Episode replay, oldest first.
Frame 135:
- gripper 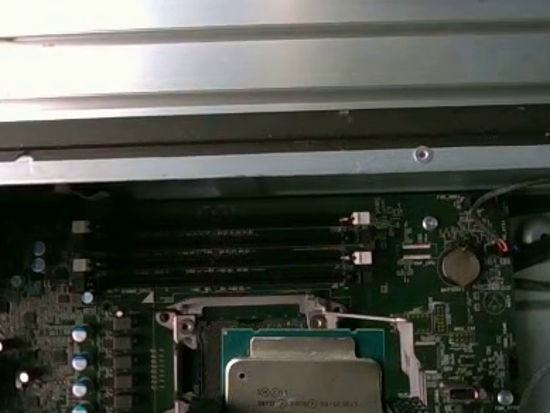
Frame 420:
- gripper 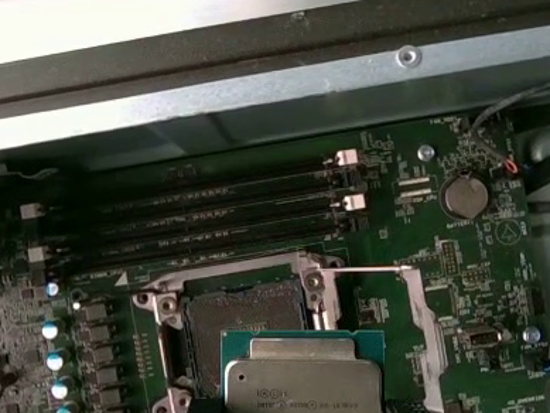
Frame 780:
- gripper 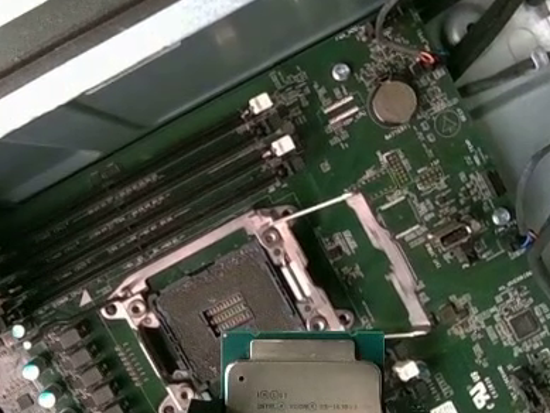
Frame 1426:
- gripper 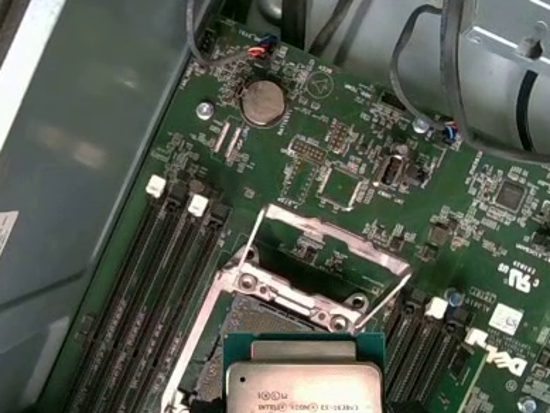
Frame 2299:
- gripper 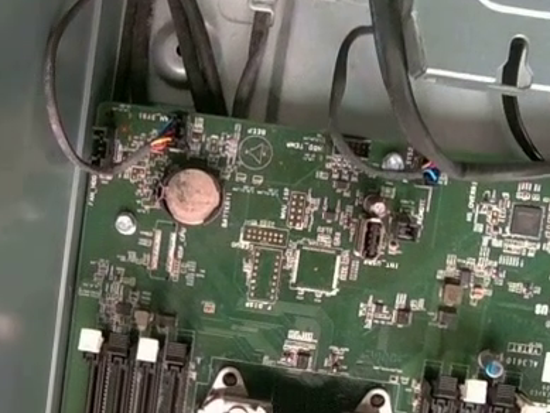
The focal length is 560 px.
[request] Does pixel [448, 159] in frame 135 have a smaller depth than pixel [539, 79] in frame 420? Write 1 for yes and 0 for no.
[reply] 1
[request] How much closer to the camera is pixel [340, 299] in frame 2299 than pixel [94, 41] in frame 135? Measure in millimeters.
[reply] 124 mm.
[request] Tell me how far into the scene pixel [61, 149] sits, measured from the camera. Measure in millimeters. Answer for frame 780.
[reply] Approx. 225 mm.
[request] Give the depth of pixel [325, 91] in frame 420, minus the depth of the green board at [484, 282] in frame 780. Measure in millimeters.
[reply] -142 mm.
